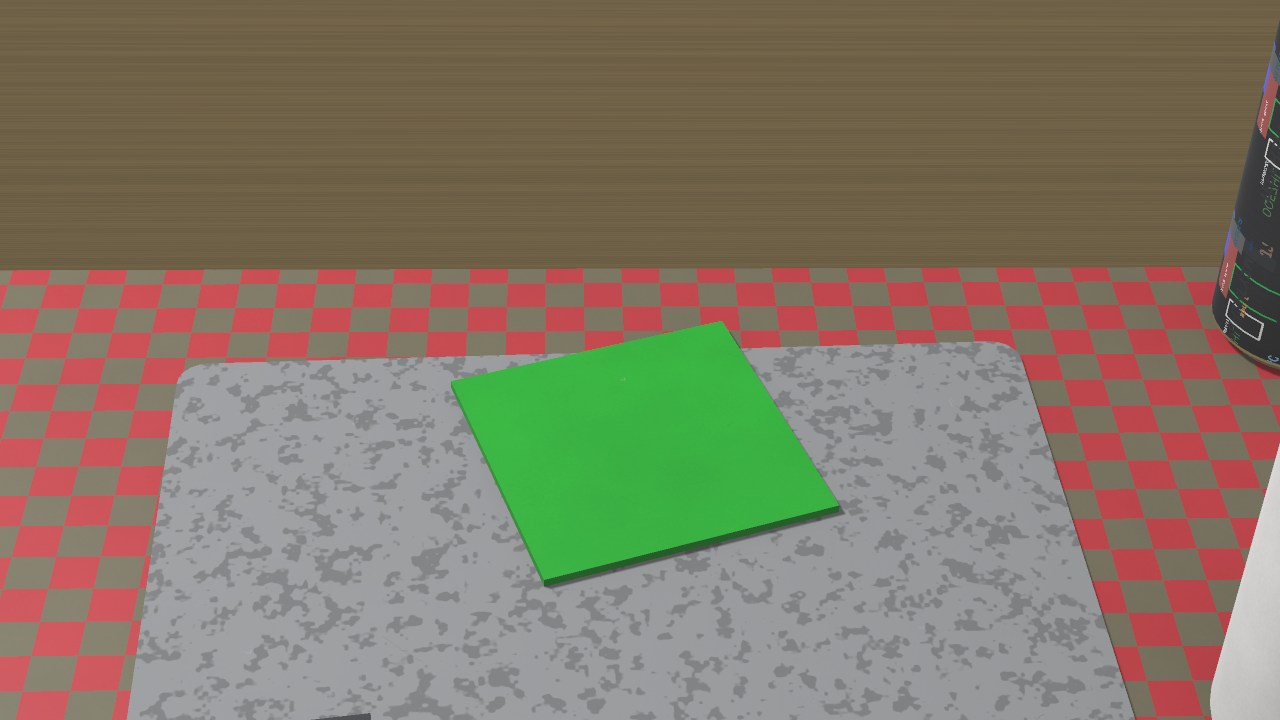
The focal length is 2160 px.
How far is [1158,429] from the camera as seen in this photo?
0.650 m

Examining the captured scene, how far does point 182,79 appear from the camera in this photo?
107.5 centimetres

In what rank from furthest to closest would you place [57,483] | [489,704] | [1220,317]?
[1220,317] → [57,483] → [489,704]

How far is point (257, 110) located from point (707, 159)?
0.230m

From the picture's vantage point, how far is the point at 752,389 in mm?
655

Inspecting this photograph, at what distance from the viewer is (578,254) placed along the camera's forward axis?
115.2cm

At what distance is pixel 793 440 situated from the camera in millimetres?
637

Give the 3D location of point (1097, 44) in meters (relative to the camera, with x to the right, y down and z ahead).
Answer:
(0.228, -0.157, 1.077)

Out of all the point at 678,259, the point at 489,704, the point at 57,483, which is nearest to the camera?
the point at 489,704

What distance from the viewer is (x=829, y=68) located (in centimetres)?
108.2

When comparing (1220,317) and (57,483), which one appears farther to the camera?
(1220,317)

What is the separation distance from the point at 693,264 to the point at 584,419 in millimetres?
522

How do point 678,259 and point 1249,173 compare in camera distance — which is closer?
point 1249,173

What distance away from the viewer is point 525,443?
2.080 ft

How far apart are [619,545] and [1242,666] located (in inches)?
6.70

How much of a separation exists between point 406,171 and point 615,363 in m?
0.475

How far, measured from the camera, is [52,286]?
69.3 centimetres

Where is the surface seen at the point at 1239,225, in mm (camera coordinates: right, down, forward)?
(183, -41, 658)

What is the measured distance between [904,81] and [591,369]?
1.556ft

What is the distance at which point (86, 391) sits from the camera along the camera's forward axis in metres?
0.654

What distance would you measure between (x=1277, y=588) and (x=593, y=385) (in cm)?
22.2

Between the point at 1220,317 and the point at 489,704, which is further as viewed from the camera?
the point at 1220,317

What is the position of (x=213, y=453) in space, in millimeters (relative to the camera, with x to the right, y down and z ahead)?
(-125, 27, 632)
